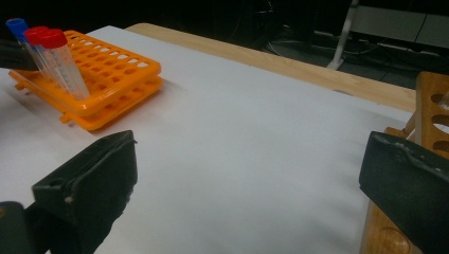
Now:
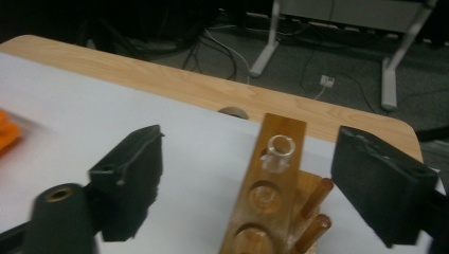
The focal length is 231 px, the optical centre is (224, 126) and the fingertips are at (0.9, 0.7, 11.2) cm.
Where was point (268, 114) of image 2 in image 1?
[424, 73]
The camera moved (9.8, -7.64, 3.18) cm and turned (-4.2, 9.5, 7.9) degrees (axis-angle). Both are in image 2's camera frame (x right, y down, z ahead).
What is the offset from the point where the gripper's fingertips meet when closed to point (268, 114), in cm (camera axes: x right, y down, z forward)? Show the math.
Same point in image 1: (424, 73)
Lens distortion: small
With the camera's turn undone = (424, 73) rotated by (4.2, -9.5, -7.9) degrees = (359, 40)
Parallax in x = 359 - 268 = 91 px
Pixels from centre = 359 - 224 = 135 px
Depth = (focal length * move right - pixels from centre * move ahead) / parallax = (231 * 9.8 - 135 * 3.18) / 91 = (2263.8 - 429.3) / 91 = 1834.5 / 91 = 20.2 cm
Right of the camera = (x - centre x) * depth / focal length = (268 - 224) * 20.2 / 231 = 3.8 cm
Down from the camera = (y - centre y) * depth / focal length = (114 - 126) * 20.2 / 231 = -1.0 cm
From the fingertips = (right, down, depth) - fingertips = (3.8, -1.0, 20.2) - (0.9, 0.7, 11.2) = (2.9, -1.7, 9.0) cm
Would closing now pinch that exact spot? no
